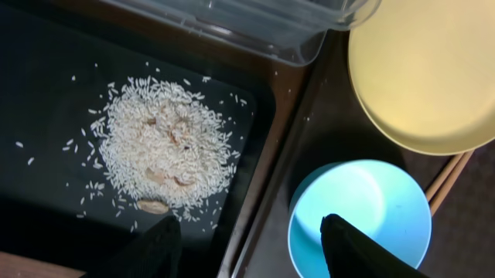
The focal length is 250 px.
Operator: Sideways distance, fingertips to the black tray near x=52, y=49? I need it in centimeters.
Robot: Something like 16.5 cm to the left.
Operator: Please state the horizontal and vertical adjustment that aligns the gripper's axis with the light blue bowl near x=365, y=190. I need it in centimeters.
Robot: Go 11.3 cm to the right and 7.9 cm down.
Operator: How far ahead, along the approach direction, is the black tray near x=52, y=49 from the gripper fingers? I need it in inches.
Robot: Estimated 5.9 in.
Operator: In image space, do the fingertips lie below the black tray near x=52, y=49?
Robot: Yes.
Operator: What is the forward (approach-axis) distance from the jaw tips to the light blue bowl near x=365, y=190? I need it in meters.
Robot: Approximately 0.125 m.
